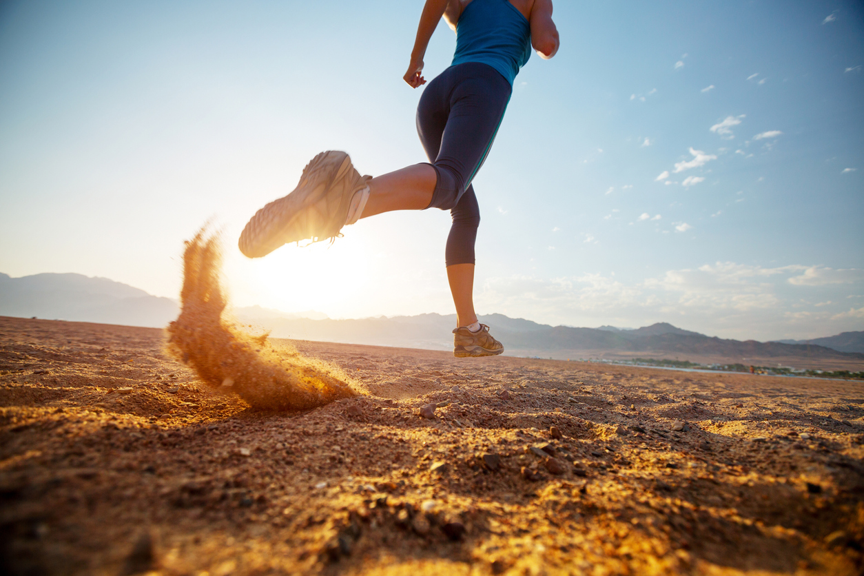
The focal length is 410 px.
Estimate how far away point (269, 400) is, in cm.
92.3
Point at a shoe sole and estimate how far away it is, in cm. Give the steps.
Location: (289, 209)
Opposite edges: (244, 254), (344, 153)
Span in the image = √((344 − 244)² + (254 − 153)²) = 142 px
Real span ≈ 28.5 cm
Distance = focal length × real span / span in the image = 410 × 28.5 / 142 = 82.3 cm
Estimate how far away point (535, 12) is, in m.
1.114
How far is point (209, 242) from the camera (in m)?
1.034
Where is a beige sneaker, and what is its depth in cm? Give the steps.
Location: (306, 207)
Opposite edges: (244, 254), (353, 169)
Span in the image = √((353 − 244)² + (254 − 169)²) = 138 px
Real span ≈ 27.3 cm
Distance = focal length × real span / span in the image = 410 × 27.3 / 138 = 81.1 cm
